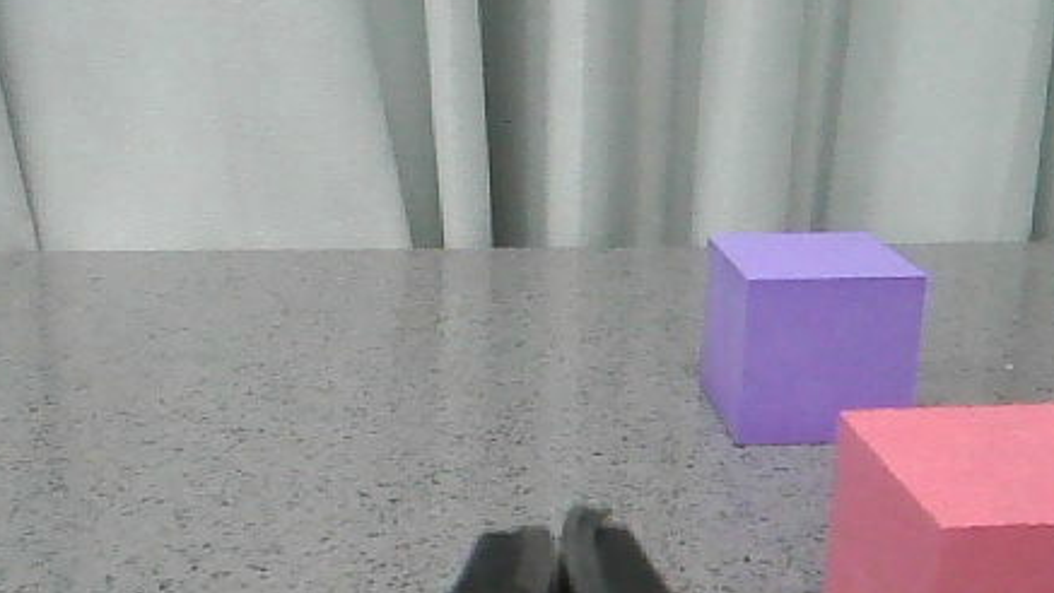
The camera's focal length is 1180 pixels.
<question>Would a line sliding down from the top of the photo reach the pinkish-red block located at [1023, 579] before the purple cube located at [816, 314]?</question>
<answer>No</answer>
<question>Pulled directly away from the camera, would the purple cube located at [816, 314] lead the way ahead of the pinkish-red block located at [1023, 579]?</question>
<answer>Yes</answer>
<question>If you were moving the purple cube located at [816, 314] instead, would you move it left or right, as the camera sees it, to put it dead centre?</question>
<answer>Left</answer>
